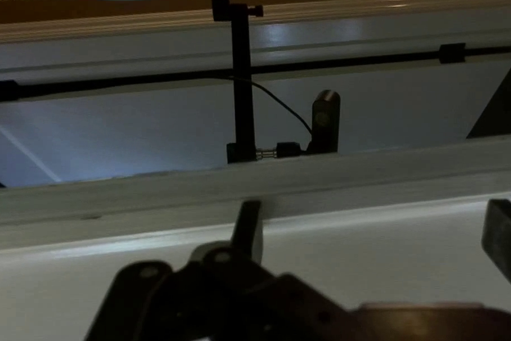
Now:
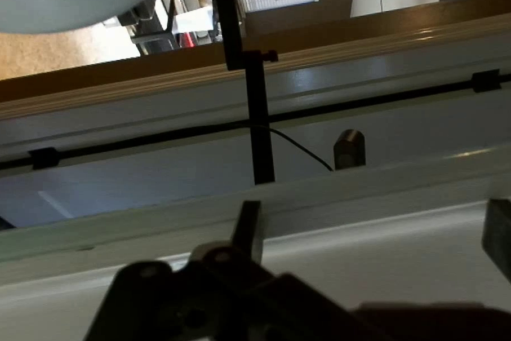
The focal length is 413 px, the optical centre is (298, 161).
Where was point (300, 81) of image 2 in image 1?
[274, 36]
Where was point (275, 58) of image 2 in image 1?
[260, 14]
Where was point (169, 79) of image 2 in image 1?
[142, 20]
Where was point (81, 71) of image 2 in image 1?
[45, 2]
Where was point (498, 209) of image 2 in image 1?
on the gripper
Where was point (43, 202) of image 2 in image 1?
[1, 137]
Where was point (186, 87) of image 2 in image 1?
[160, 30]
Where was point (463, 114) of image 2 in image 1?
[428, 83]
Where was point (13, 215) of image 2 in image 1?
out of view
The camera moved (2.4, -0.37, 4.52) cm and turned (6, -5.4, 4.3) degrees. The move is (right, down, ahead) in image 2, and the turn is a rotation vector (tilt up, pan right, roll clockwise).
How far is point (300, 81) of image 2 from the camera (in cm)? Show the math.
In image 1: (274, 36)
Lens distortion: small
With the camera's turn undone = (274, 36) rotated by (-6, 5.4, -4.3) degrees = (306, 83)
Parallax in x = 306 - 300 = 6 px, too small to triangulate
Estimated depth ≈ 132.0 cm
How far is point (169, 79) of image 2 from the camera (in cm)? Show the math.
In image 1: (142, 20)
Lens distortion: small
With the camera's turn undone = (142, 20) rotated by (-6, 5.4, -4.3) degrees = (181, 80)
Parallax in x = 181 - 169 = 12 px
Pixels from centre = 181 - 298 = -117 px
Depth = (focal length × move right - pixels from centre × move ahead) / parallax = (413 × 2.4 - (-117) × 4.52) / 12 = (991.2 - (-528.84)) / 12 = 1520.04 / 12 = 126.7 cm
